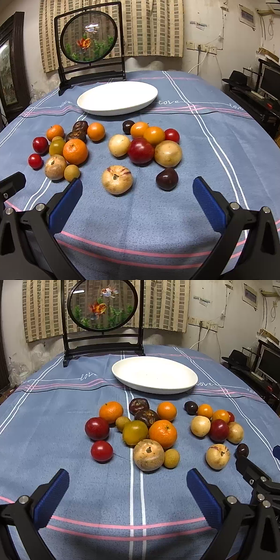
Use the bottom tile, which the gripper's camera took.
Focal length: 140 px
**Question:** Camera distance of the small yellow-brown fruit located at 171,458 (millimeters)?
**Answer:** Approximately 191 millimeters.

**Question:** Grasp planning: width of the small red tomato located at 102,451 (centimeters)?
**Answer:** Around 3.3 centimeters, I'd say.

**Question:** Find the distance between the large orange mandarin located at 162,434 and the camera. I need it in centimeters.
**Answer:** Estimated at 20.8 centimeters.

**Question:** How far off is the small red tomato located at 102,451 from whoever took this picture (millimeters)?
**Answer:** Close to 197 millimeters.

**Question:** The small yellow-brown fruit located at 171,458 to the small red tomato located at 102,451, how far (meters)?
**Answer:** 0.098 meters or so.

